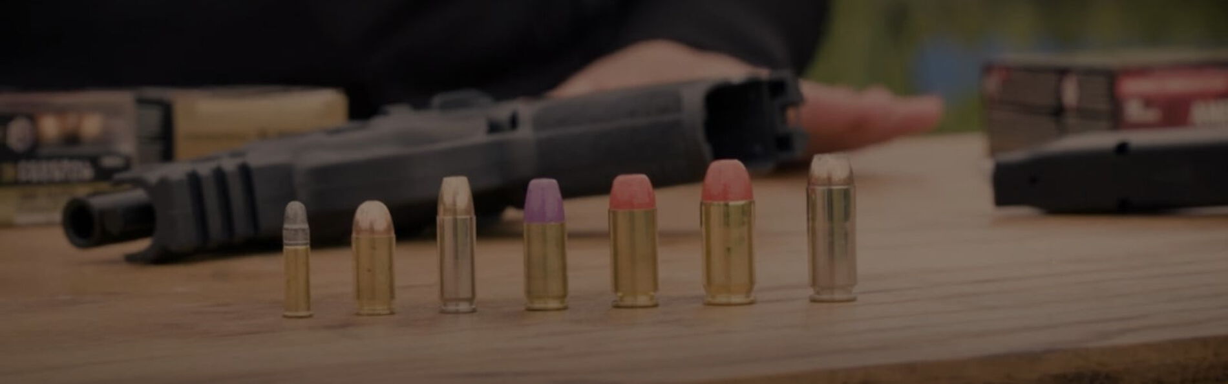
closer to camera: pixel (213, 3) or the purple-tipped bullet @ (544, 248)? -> The purple-tipped bullet @ (544, 248)
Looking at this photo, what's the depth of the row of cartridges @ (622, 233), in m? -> 0.668 m
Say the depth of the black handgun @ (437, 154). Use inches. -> 32.2 in
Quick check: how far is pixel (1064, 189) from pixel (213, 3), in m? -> 0.425 m
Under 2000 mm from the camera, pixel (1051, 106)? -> Yep
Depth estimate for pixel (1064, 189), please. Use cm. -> 87.5 cm
